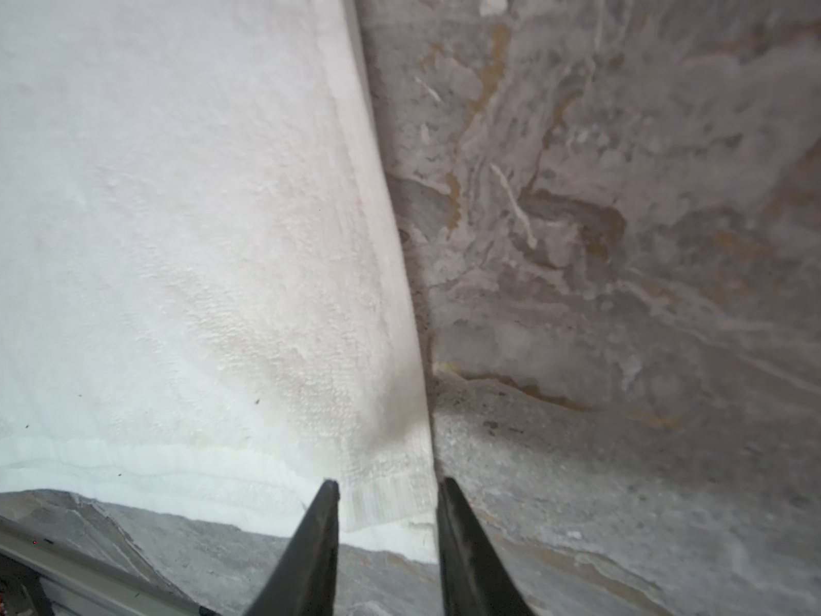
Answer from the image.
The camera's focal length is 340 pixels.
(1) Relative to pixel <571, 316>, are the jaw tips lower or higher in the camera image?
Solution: Lower
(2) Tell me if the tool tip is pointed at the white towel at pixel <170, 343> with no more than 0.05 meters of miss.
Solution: No
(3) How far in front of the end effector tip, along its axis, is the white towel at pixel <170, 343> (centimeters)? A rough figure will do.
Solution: 5 centimeters
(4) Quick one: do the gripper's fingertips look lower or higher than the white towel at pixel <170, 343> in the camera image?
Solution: Lower
